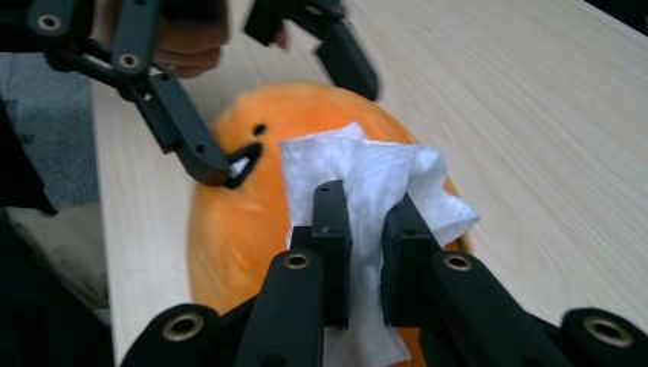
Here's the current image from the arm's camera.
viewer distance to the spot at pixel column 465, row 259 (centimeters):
6.9
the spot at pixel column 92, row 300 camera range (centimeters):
26.1
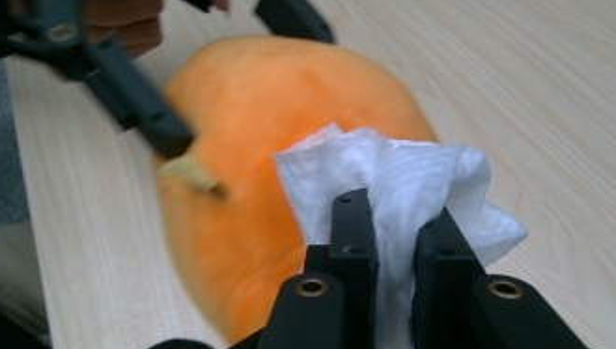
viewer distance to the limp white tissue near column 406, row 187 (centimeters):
8.7
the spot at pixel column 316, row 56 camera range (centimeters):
12.4
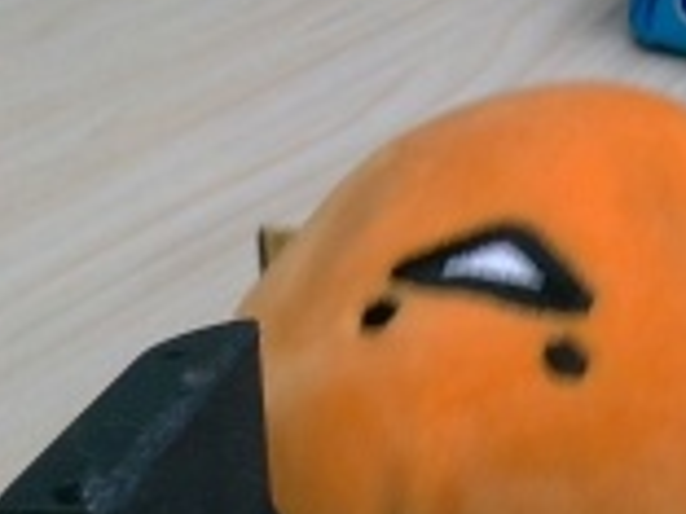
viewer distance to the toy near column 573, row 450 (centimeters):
11.5
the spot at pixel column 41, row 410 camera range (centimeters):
25.2
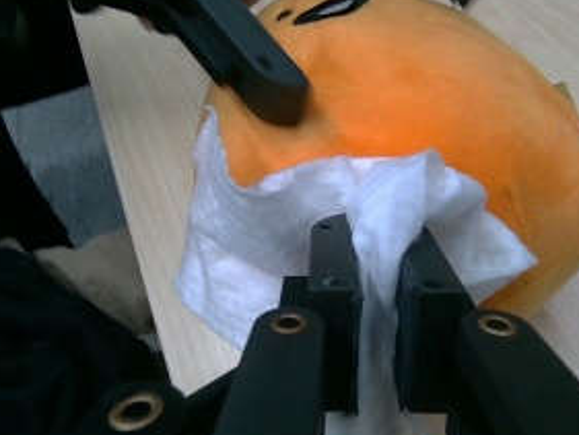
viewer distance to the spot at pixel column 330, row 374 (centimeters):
7.7
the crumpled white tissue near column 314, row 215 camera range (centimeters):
9.6
